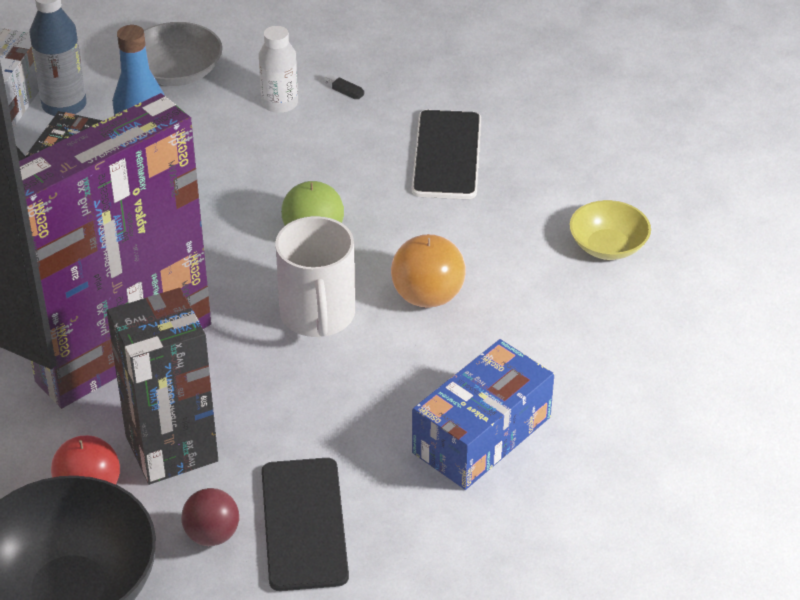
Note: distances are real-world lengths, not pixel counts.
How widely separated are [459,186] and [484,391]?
395 mm

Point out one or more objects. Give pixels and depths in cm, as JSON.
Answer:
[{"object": "box", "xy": [164, 384], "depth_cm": 176.9}, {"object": "bottle", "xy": [57, 59], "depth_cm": 222.4}]

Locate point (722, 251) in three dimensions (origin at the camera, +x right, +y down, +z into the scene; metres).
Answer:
(0.372, -0.056, 2.110)

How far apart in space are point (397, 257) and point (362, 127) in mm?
312

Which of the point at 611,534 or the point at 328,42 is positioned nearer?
the point at 611,534

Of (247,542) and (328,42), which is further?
(328,42)

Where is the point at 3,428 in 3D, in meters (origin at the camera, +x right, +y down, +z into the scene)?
(-0.414, 0.134, 1.911)

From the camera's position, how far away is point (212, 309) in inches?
80.28

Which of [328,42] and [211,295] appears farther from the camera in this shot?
[328,42]

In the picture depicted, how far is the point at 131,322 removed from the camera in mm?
1760

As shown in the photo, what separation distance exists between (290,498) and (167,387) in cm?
17.3

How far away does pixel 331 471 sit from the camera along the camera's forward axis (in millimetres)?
1859

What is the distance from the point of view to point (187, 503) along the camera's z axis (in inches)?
70.00

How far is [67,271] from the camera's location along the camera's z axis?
1.821m

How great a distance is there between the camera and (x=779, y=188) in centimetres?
219.0

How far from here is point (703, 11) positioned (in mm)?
2451

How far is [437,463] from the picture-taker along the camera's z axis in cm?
186.2

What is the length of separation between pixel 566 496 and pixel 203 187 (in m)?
0.625
